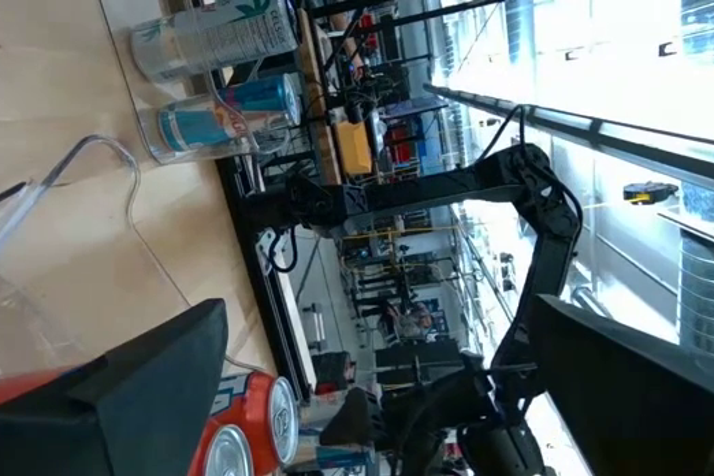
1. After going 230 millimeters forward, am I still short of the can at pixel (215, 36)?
Yes.
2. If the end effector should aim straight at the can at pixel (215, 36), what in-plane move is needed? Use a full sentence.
To center the can at pixel (215, 36) on the tool axis, the gripper moves 106 millimeters to the left and 90 millimeters up.
